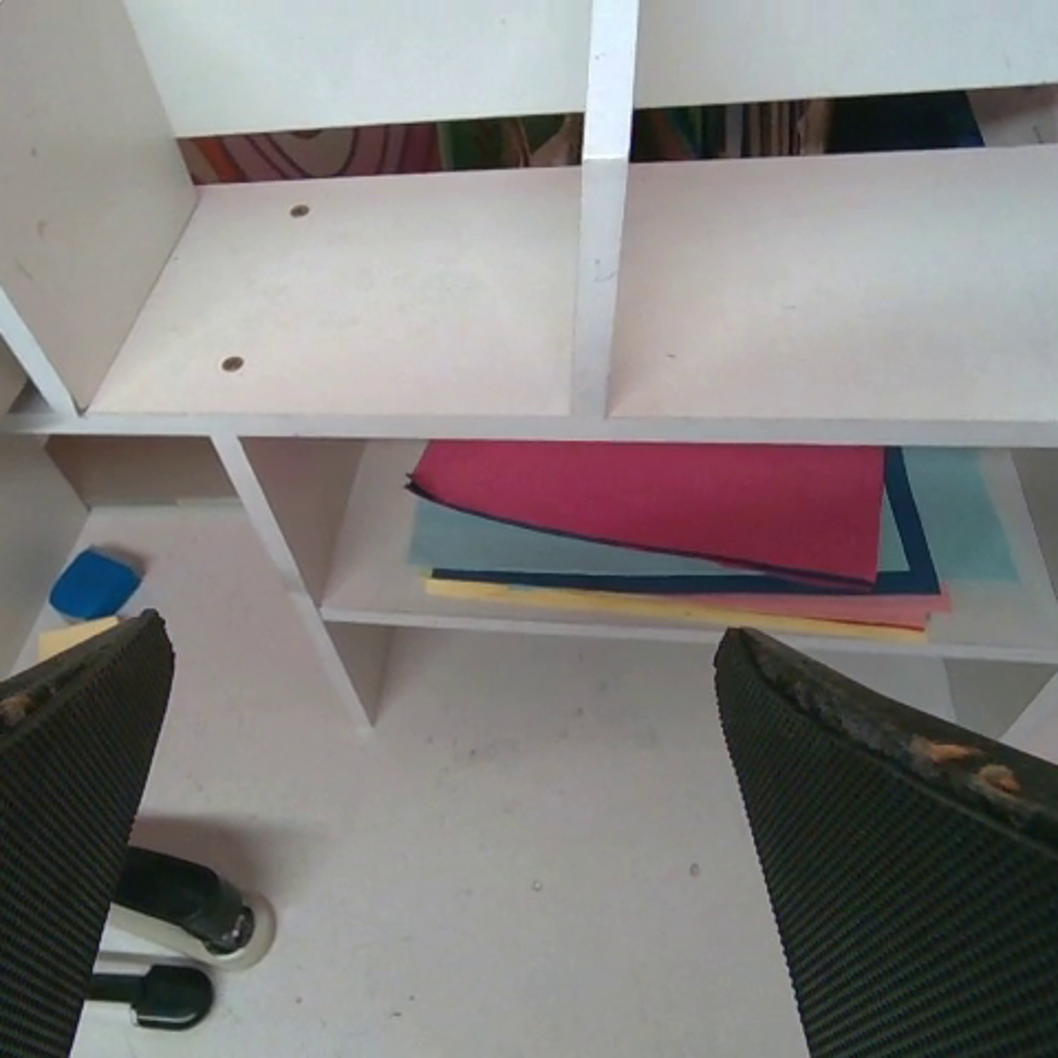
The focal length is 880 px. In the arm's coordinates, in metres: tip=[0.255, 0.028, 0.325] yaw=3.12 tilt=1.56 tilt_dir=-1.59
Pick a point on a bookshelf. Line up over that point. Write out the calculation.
Bookshelf: pixel (946, 296)
Where the gripper would land: (547, 1015)
Gap right in the image ≈ 0.156 m
Gap up in the image ≈ 0.163 m
Image right, in the arm's axes = (cos(yaw), sin(yaw)) = (cos(3.12), sin(3.12)) = (-1.000, 0.022)
Image up, in the arm's axes = (-sin(yaw), cos(yaw)) = (-0.022, -1.000)
Move = gap right × image right + gap up × image up = 0.156 × (-1.000, 0.022) + 0.163 × (-0.022, -1.000) = (-0.160, -0.160) m
Target = tip + move = (0.255, 0.028) + (-0.160, -0.160) = (0.095, -0.132) m
Length of the move = √((-0.160)² + (-0.160)²) = 0.226 m
Lined up to begin with (within 0.02 m)? 0.226 ≥ 0.02, so no
